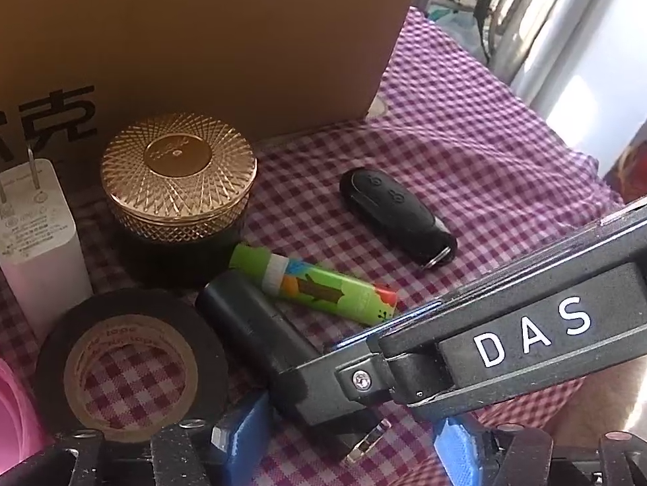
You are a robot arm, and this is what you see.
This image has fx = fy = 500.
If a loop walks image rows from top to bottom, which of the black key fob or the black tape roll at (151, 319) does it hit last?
The black tape roll
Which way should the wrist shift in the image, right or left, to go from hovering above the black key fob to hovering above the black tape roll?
Left
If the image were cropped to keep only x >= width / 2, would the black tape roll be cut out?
Yes
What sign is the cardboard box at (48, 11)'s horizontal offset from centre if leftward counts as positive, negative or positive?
Positive
